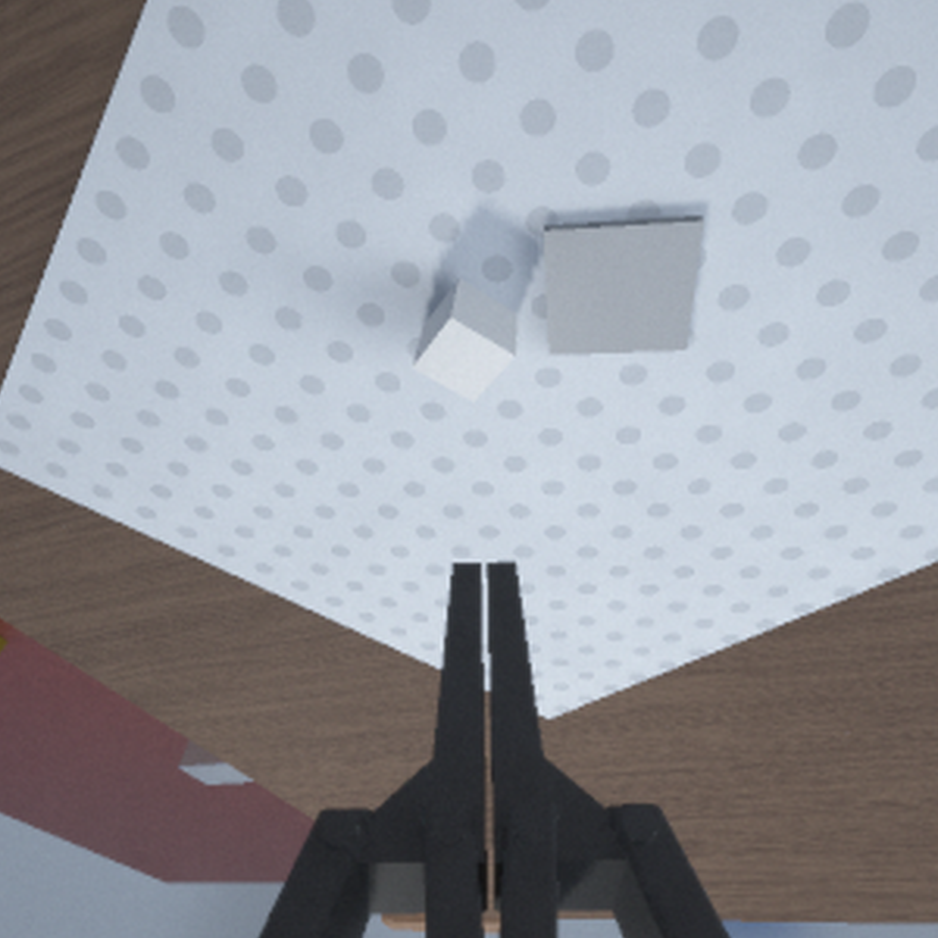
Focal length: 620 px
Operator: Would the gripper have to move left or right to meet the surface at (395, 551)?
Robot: left
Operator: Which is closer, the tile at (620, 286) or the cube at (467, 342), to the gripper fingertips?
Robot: the cube
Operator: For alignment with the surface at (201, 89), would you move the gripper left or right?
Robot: left
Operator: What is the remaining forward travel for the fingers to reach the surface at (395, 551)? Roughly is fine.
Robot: 156 mm
